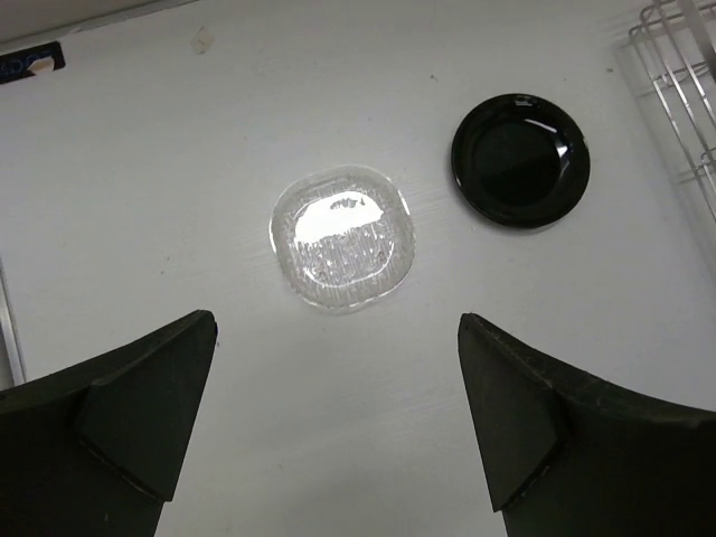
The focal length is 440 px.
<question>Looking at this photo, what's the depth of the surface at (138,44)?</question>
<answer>It's about 48.9 cm away.</answer>
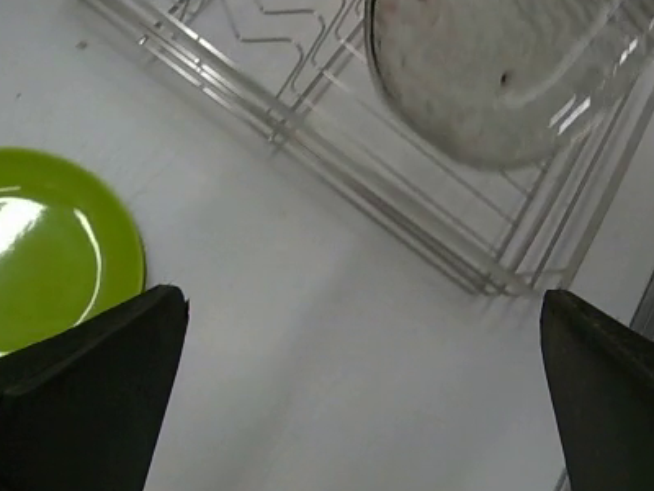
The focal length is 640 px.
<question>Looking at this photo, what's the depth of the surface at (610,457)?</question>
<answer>It's about 9.9 cm away.</answer>
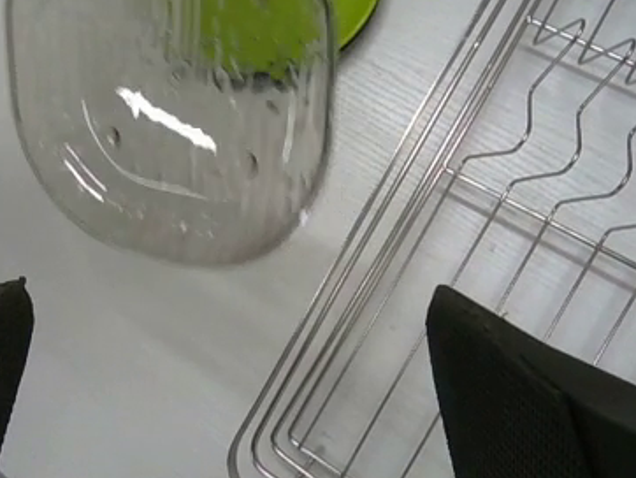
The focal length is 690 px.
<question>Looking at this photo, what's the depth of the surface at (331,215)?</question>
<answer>It's about 46.6 cm away.</answer>
